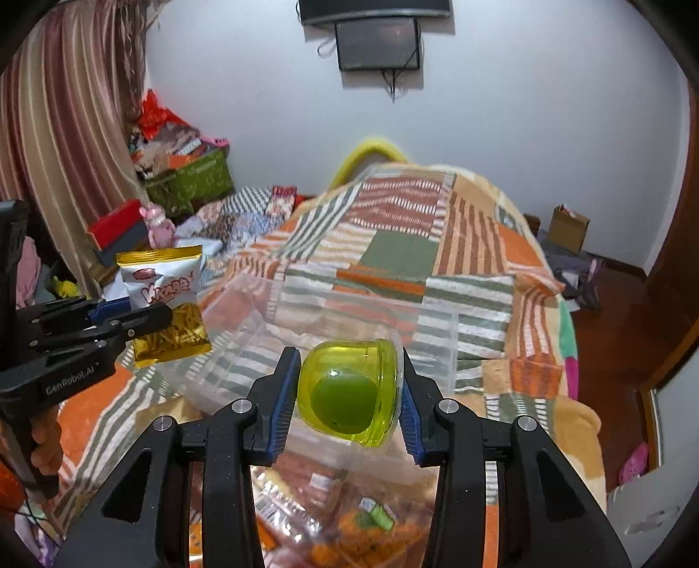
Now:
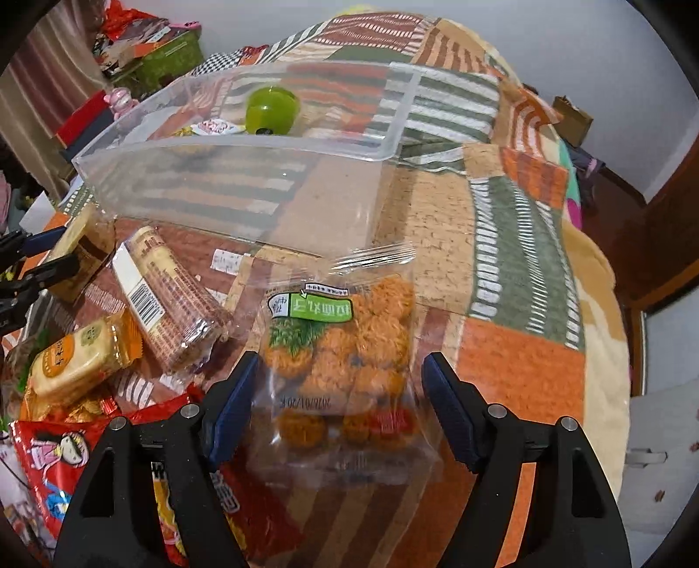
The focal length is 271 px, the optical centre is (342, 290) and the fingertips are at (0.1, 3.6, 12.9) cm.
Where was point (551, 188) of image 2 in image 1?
[548, 384]
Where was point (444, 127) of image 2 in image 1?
[468, 342]
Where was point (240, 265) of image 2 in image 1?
[333, 486]
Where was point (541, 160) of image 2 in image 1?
[541, 362]
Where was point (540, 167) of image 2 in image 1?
[540, 371]
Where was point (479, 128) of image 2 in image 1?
[496, 337]
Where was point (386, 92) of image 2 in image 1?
[423, 310]
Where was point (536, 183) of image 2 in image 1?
[536, 383]
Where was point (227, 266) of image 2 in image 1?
[323, 485]
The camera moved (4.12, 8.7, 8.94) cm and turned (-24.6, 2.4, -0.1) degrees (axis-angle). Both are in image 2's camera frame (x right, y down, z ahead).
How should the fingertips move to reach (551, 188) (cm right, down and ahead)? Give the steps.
Same point in image 1: (548, 384)
Lens distortion: too large to triangulate
Depth ≈ 16.5 cm
Right of the camera ≈ 17.8 cm
Down from the camera ≈ -8.6 cm
Offset = (right, down, depth) − fingertips = (17.8, -8.6, 16.5) − (0.1, 3.6, 12.9) = (17.7, -12.2, 3.6) cm
Between the fingers? no
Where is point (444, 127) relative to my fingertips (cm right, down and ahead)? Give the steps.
Same point in image 1: (468, 342)
Lens distortion: too large to triangulate
Depth ≈ 20.5 cm
Right of the camera ≈ 9.6 cm
Down from the camera ≈ -15.1 cm
Offset = (right, down, depth) − fingertips = (9.6, -15.1, 20.5) − (0.1, 3.6, 12.9) = (9.5, -18.7, 7.6) cm
Between the fingers? no
